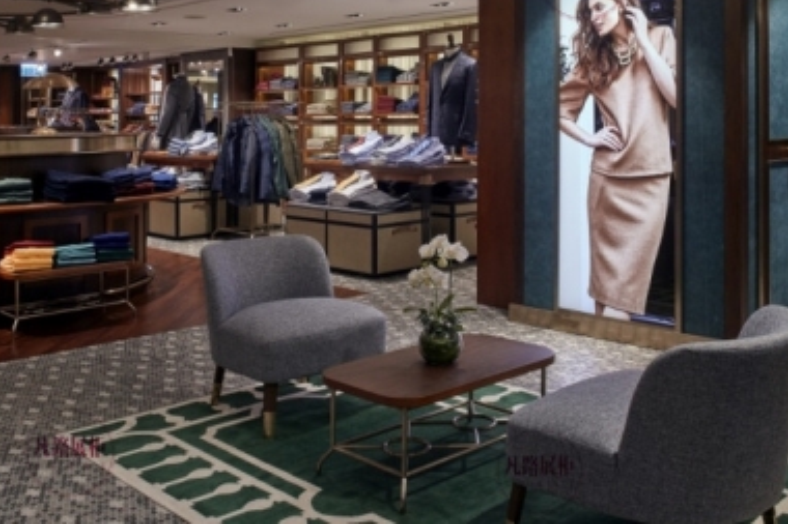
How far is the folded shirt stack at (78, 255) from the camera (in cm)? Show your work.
Edge pixels: (54, 256), (96, 252)
Real size ≈ 27.5 cm
Apparent size = √((96 - 54)² + (256 - 252)²) = 42 px
Focal length ≈ 890 px
Depth = focal length × real size / apparent size = 890 × 27.5 / 42 = 582.7 cm
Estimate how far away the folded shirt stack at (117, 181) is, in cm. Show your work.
Edge pixels: (101, 176), (134, 176)
Real size ≈ 24.8 cm
Apparent size = 134 - 101 = 33 px
Depth = focal length × real size / apparent size = 890 × 24.8 / 33 = 668.8 cm
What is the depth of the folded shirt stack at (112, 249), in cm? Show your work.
Edge pixels: (94, 247), (132, 247)
Real size ≈ 26.0 cm
Apparent size = 132 - 94 = 38 px
Depth = focal length × real size / apparent size = 890 × 26.0 / 38 = 608.9 cm
